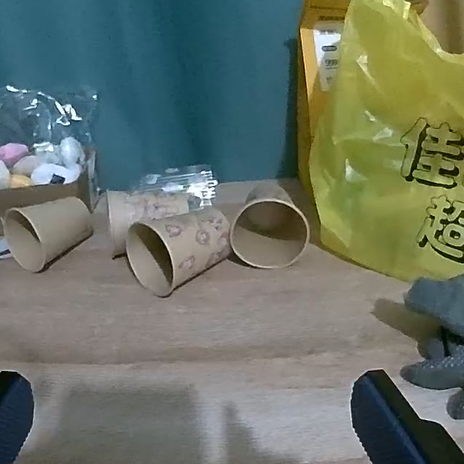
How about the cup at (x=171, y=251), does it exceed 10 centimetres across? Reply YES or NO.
NO

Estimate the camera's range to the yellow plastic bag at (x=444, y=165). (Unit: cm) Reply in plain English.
I'd say 35.6 centimetres.

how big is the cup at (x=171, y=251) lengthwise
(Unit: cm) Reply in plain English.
10.1 centimetres, roughly.

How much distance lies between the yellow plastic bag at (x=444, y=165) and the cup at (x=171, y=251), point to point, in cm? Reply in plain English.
Estimated: 25.9 centimetres.

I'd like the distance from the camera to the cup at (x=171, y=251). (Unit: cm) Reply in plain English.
38.8 centimetres or so.

